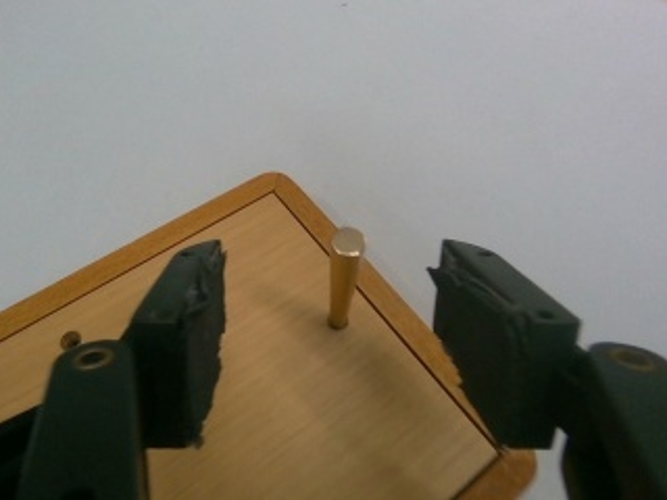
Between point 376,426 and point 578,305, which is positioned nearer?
point 376,426

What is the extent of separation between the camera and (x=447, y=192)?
18.9 centimetres

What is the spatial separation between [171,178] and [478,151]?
0.13 metres

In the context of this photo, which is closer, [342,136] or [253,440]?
[253,440]

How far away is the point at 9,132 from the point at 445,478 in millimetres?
219

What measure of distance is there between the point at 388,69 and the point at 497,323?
0.18 metres

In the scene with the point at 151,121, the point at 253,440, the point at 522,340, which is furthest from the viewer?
the point at 151,121

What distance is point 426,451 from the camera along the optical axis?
137mm

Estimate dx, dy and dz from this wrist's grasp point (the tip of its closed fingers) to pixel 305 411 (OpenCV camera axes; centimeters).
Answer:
(-0.7, 4.3, 2.6)

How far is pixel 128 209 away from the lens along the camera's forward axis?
0.565 feet

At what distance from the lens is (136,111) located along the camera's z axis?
19.9 cm

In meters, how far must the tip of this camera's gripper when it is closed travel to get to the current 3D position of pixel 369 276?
0.05

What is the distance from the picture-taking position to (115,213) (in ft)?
0.56

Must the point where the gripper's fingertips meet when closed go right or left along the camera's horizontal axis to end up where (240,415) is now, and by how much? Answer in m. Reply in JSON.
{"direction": "left", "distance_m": 0.027}

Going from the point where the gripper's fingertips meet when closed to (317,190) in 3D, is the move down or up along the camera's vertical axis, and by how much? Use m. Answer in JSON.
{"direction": "up", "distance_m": 0.030}

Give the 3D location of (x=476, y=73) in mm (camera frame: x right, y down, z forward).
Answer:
(70, -87, 231)

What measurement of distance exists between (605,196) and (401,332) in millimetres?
110

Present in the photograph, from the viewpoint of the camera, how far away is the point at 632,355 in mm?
69

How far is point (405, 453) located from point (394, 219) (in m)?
0.08

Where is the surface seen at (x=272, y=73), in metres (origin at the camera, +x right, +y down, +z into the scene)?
(-0.030, -0.086, 0.218)

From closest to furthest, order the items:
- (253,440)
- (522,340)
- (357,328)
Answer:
(522,340) < (253,440) < (357,328)

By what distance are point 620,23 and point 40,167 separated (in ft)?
1.01

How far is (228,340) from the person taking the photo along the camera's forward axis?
14.9 centimetres

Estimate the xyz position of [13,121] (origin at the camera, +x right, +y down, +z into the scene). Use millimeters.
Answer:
(-145, -58, 191)

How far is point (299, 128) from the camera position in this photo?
201 millimetres

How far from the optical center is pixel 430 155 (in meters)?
0.20

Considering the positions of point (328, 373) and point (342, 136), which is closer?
point (328, 373)
